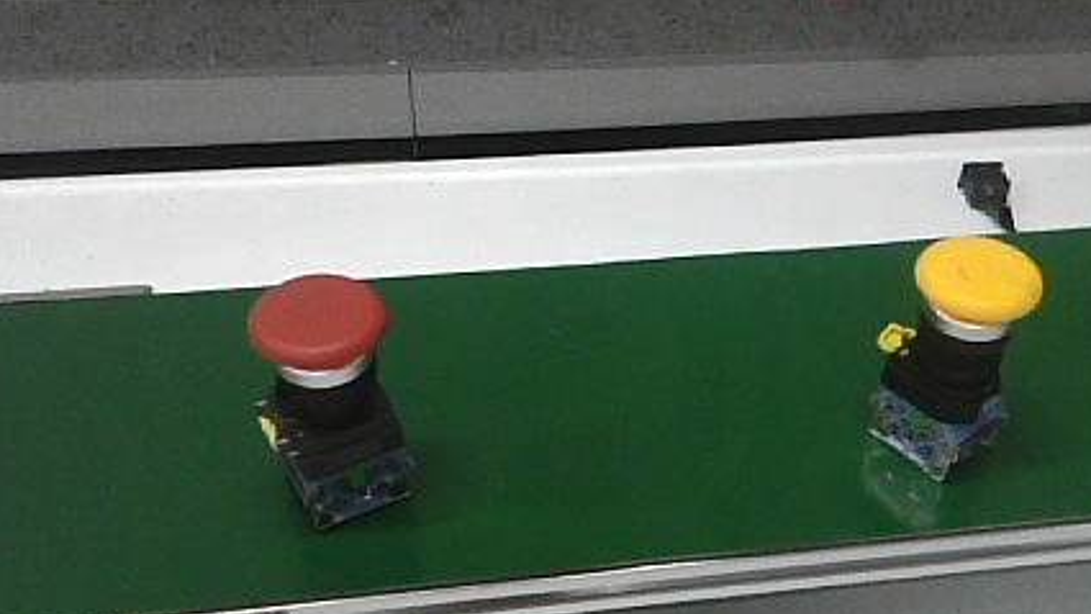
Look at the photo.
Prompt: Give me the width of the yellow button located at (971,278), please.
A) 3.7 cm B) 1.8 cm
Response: A) 3.7 cm

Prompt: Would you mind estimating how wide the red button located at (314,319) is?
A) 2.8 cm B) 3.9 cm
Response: B) 3.9 cm

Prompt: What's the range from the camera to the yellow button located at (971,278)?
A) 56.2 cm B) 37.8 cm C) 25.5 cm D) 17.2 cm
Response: B) 37.8 cm

